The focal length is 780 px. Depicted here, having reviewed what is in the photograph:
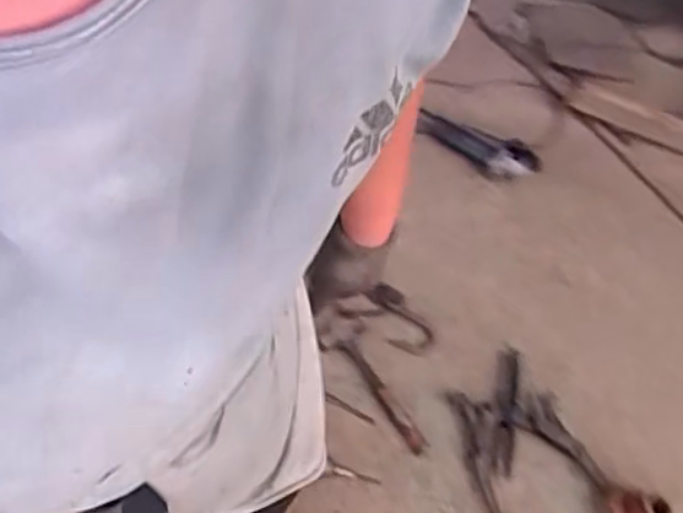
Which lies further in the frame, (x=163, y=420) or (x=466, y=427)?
(x=466, y=427)

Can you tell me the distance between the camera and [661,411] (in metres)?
1.884

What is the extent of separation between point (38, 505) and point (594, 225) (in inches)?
74.77

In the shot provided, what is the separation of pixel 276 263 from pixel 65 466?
6.68 inches

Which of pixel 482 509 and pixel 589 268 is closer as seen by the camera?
pixel 482 509

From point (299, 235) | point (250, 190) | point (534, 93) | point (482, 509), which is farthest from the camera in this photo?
point (534, 93)

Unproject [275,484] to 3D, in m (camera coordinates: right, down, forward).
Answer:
(-0.064, 0.217, 0.746)

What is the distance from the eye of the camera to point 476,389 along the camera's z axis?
1800 millimetres

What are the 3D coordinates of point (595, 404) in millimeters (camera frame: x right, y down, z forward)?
(575, 338, 1879)

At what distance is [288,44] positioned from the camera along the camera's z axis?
0.278 m

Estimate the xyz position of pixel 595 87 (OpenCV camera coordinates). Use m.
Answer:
(0.749, -0.503, 2.434)

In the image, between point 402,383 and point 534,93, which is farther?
point 534,93

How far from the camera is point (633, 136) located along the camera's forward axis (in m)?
2.335

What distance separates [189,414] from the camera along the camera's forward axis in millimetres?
451

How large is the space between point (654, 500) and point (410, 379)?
1.749 feet

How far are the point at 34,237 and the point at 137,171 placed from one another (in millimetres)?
44

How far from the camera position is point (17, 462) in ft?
1.307

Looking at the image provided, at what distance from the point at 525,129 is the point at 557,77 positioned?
0.796 feet

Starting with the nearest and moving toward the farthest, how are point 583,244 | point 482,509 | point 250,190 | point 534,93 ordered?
point 250,190
point 482,509
point 583,244
point 534,93

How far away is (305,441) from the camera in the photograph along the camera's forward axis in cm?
73.9

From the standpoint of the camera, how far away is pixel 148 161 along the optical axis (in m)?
0.275

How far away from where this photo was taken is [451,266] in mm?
1981

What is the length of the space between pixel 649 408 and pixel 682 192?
2.230 feet
